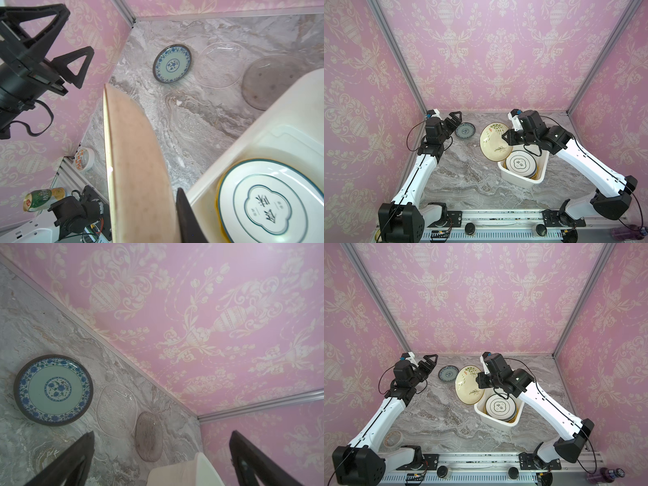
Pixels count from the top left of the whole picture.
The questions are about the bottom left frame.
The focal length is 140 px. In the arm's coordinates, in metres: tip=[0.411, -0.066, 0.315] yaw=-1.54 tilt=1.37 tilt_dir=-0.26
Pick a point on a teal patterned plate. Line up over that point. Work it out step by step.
Teal patterned plate: at (53, 389)
Where the gripper would land: (8, 472)
Gap right in the picture ≈ -0.004 m
Gap up in the picture ≈ 0.137 m
Picture right, in the arm's axes = (cos(yaw), sin(yaw)) = (cos(-1.54), sin(-1.54)) = (0.031, -1.000)
Picture up, in the arm's axes = (-sin(yaw), cos(yaw)) = (1.000, 0.031)
Move = gap right * picture right + gap up * picture up = -0.004 * (0.031, -1.000) + 0.137 * (1.000, 0.031) = (0.137, 0.008) m
New position = tip + move = (0.411, -0.066) + (0.137, 0.008) = (0.548, -0.058) m
Distance to move = sqrt(0.137^2 + 0.008^2) = 0.137 m
Lined up to begin with (within 0.02 m)? 0.137 >= 0.02, so no
